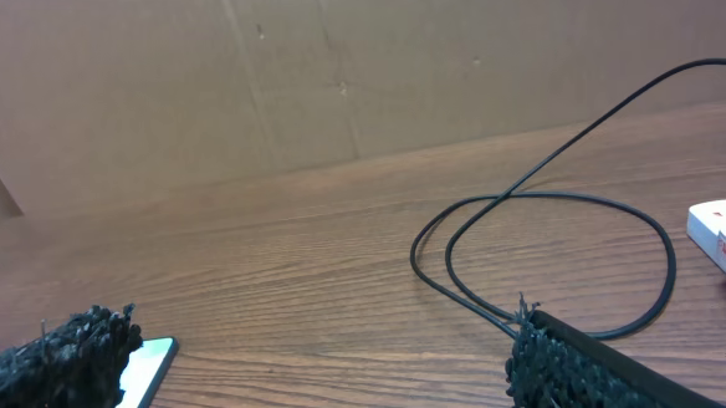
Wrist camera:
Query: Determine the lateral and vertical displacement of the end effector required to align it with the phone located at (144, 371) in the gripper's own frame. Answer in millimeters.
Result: left: 159 millimeters / down: 227 millimeters
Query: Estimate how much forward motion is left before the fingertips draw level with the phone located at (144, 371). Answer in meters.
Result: 0.179 meters
